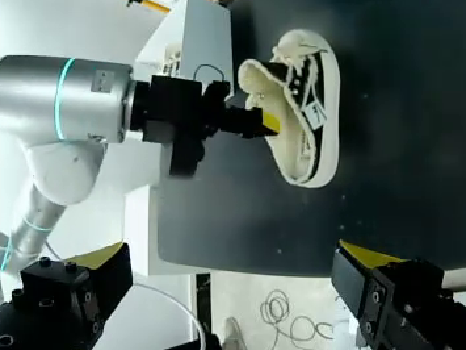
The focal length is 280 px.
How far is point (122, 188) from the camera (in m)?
1.609
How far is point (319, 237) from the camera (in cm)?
37.6
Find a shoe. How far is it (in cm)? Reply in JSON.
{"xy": [294, 87], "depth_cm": 35.8}
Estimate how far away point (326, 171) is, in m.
0.367
